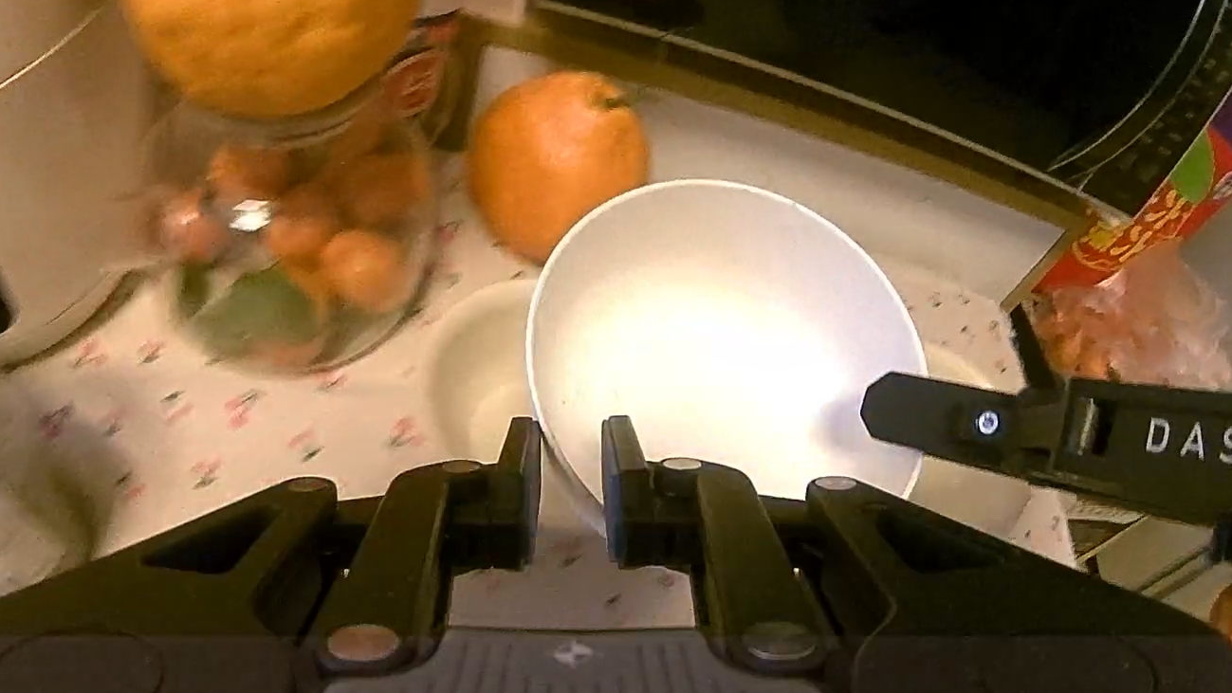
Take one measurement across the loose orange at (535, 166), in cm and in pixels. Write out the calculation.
Real span ≈ 9.4 cm
Endpoints: (478, 211), (625, 97)
Apparent span = √((625 − 478)² + (211 − 97)²) = 186 px
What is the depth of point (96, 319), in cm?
27.4
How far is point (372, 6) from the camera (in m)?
0.182
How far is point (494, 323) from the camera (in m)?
0.298
